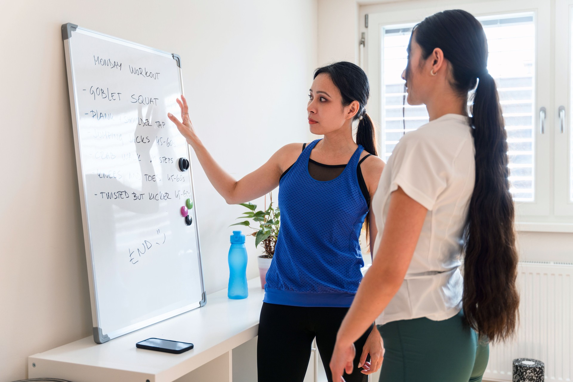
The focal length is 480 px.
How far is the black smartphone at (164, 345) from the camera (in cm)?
125.3
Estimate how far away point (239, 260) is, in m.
1.837
